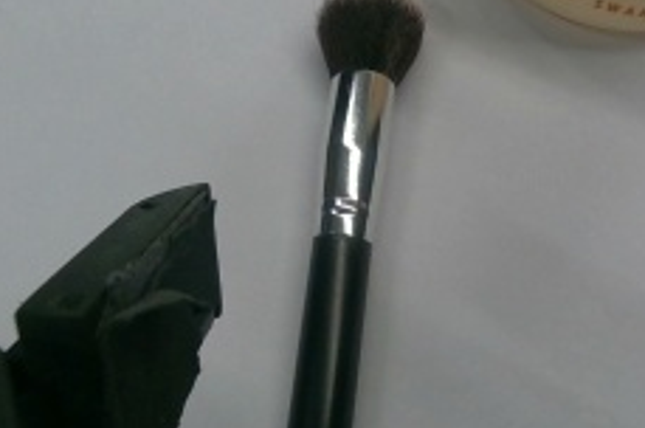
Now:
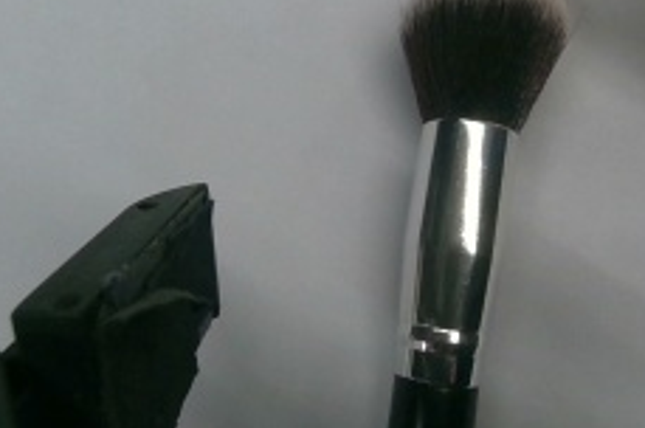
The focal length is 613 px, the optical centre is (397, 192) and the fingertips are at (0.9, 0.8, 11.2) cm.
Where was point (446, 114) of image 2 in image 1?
[345, 69]
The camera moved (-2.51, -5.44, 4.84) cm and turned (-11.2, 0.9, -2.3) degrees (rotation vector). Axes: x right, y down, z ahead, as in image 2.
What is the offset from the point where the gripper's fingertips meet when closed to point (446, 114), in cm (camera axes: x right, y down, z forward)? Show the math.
Same point in image 1: (345, 69)
Lens distortion: small
Without the rotation = (345, 69) rotated by (11.2, -0.9, 2.3) degrees = (340, -65)
Parallax in y = -65 − 114 = -179 px
Pixels from centre = -65 − 192 = -257 px
Depth = (focal length × move down − pixels from centre × move ahead) / parallax = (613 × (-5.44) − (-257) × 4.84) / (-179) = (-3334.72 − (-1243.88)) / (-179) = -2090.84 / (-179) = 11.7 cm
Right of the camera = (x − centre x) × depth / focal length = (446 − 397) × 11.7 / 613 = 0.9 cm
Down from the camera = (y − centre y) × depth / focal length = (114 − 192) × 11.7 / 613 = -1.5 cm
From the fingertips = (right, down, depth) − fingertips = (0.9, -1.5, 11.7) − (0.9, 0.8, 11.2) = (0.0, -2.3, 0.5) cm
Between the fingers? no
